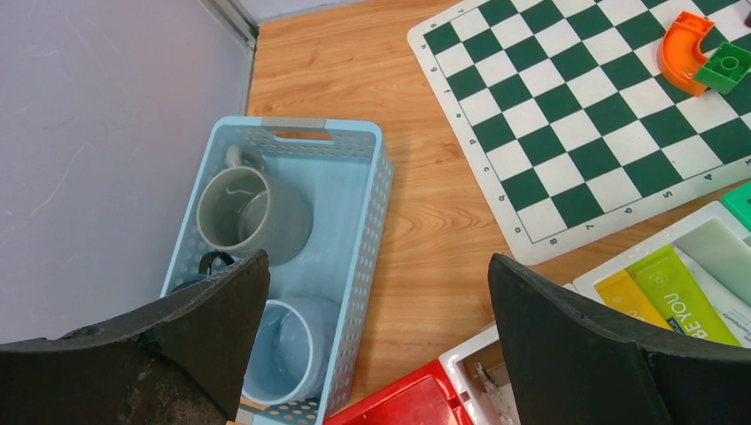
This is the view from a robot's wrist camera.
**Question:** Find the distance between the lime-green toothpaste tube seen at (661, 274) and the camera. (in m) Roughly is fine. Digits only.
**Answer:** 0.32

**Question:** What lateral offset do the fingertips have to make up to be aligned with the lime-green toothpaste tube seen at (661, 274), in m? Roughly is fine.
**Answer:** right by 0.24

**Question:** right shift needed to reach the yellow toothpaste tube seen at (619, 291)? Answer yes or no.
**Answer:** Yes

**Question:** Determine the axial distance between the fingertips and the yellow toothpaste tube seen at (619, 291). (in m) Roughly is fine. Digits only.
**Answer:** 0.08

